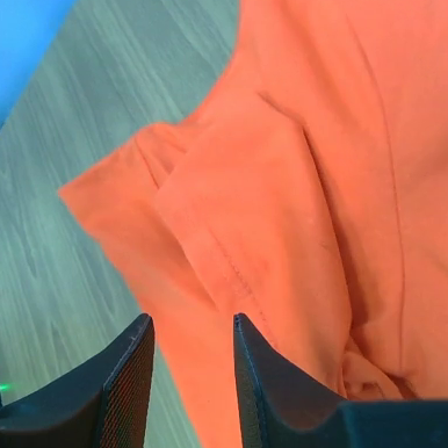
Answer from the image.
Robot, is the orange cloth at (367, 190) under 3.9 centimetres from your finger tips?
No.
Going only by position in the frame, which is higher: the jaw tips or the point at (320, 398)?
The jaw tips.
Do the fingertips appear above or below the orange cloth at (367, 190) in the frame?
Below.
